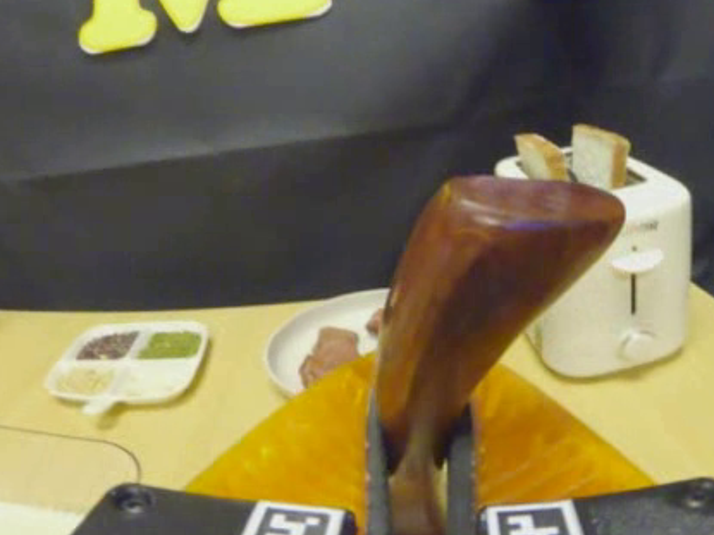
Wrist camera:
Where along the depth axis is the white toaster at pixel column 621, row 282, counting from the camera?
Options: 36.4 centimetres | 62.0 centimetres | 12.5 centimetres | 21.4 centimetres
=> 36.4 centimetres
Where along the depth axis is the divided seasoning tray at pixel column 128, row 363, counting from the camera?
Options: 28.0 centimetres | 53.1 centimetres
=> 53.1 centimetres
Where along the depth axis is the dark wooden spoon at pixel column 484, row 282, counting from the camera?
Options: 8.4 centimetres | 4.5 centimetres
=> 8.4 centimetres
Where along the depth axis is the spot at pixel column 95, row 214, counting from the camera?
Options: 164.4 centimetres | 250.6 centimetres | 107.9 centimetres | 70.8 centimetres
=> 70.8 centimetres
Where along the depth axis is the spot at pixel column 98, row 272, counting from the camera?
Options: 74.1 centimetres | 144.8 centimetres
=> 74.1 centimetres
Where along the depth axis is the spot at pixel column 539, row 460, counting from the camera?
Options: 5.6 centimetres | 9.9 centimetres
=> 9.9 centimetres
